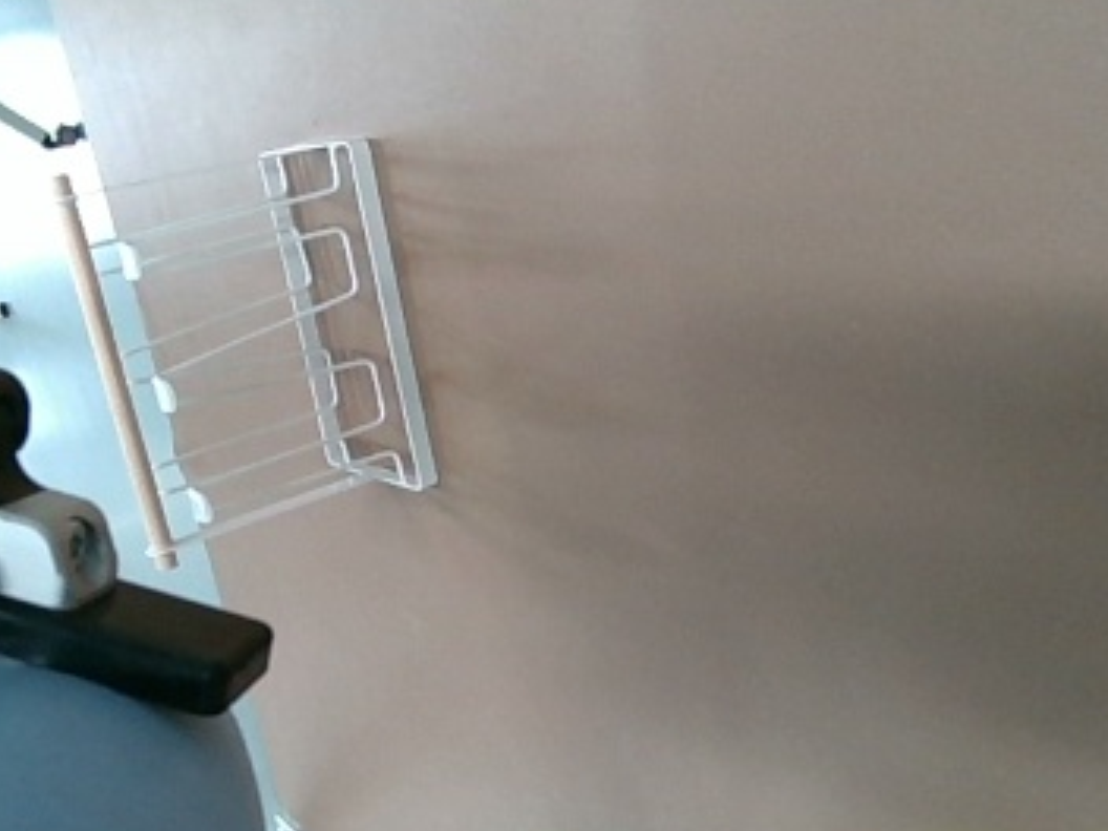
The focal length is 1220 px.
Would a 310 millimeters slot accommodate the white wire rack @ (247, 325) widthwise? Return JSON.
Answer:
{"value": true}
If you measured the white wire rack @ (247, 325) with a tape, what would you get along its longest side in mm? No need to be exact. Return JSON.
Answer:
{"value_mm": 279}
